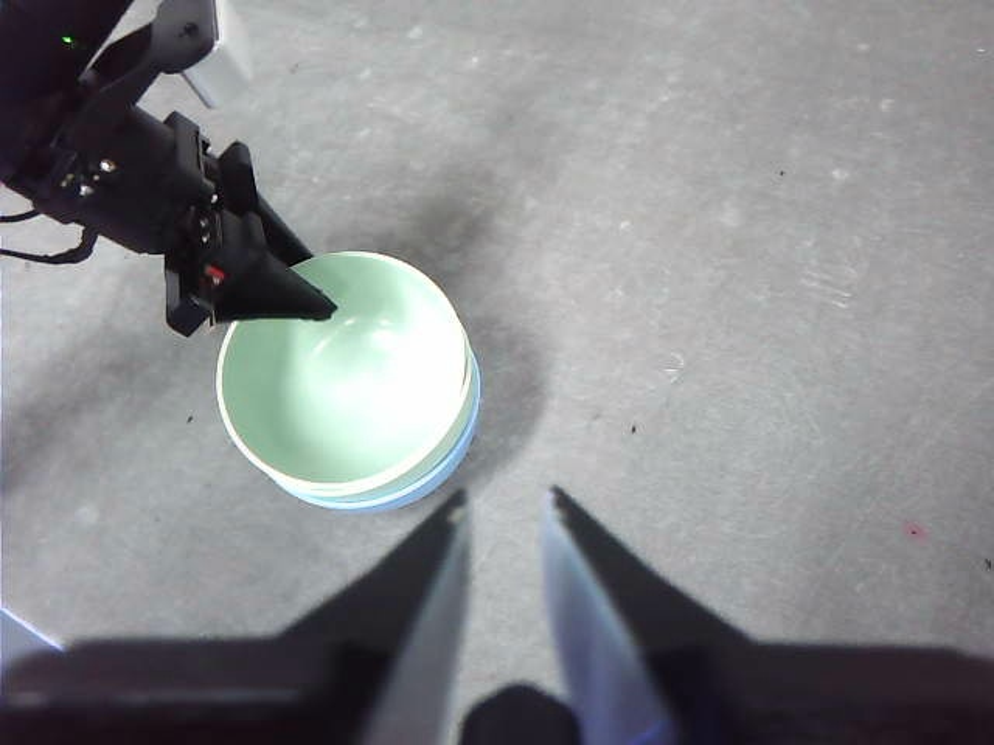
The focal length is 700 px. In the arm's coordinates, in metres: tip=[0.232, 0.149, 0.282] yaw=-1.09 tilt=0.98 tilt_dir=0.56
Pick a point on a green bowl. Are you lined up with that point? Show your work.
Green bowl: at (336, 404)
Going straight down, the gripper lands at: (561, 724)
Offset right in the picture ≈ -0.130 m
Offset up in the picture ≈ 0.172 m
Picture right, in the arm's axes = (cos(yaw), sin(yaw)) = (cos(-1.09), sin(-1.09)) = (0.462, -0.887)
Picture up, in the arm's axes = (-sin(yaw), cos(yaw)) = (0.887, 0.462)
Move = offset right × picture right + offset up × picture up = -0.130 × (0.462, -0.887) + 0.172 × (0.887, 0.462) = (0.093, 0.195) m
New position = tip + move = (0.232, 0.149) + (0.093, 0.195) = (0.325, 0.344) m
Distance to move = √(0.093² + 0.195²) = 0.216 m
Lined up (within 0.02 m)? 0.216 ≥ 0.02, so no
